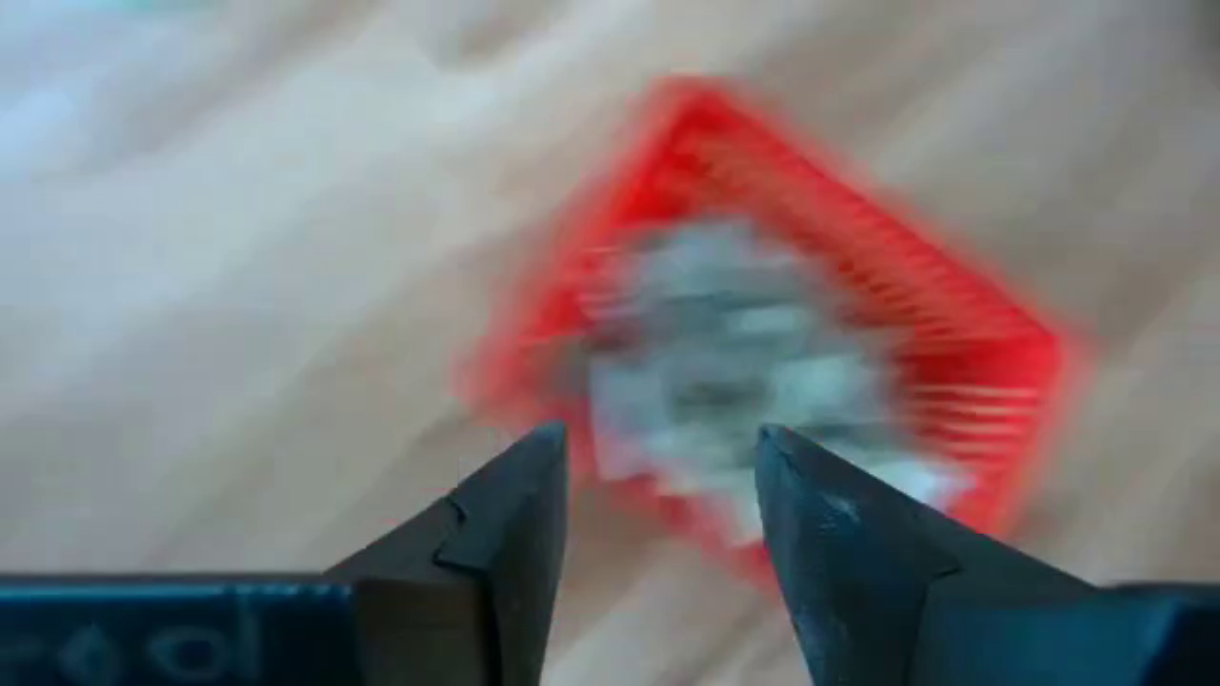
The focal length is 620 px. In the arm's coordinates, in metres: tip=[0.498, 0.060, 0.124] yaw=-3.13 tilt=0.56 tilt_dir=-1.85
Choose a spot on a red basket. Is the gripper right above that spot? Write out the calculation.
Red basket: at (980, 355)
Going straight down, the gripper lands at: (602, 460)
Gap right in the picture: about 0.133 m
Gap up in the picture: about 0.035 m
Picture right, in the arm's axes = (cos(yaw), sin(yaw)) = (cos(-3.13), sin(-3.13)) = (-1.000, -0.012)
Picture up, in the arm's axes = (-sin(yaw), cos(yaw)) = (0.012, -1.000)
Move = gap right * picture right + gap up * picture up = 0.133 * (-1.000, -0.012) + 0.035 * (0.012, -1.000) = (-0.133, -0.037) m
Target = tip + move = (0.498, 0.060) + (-0.133, -0.037) = (0.365, 0.023) m
Distance to move = sqrt((-0.133)^2 + (-0.037)^2) = 0.138 m
Lined up (within 0.02 m)? 0.138 >= 0.02, so no
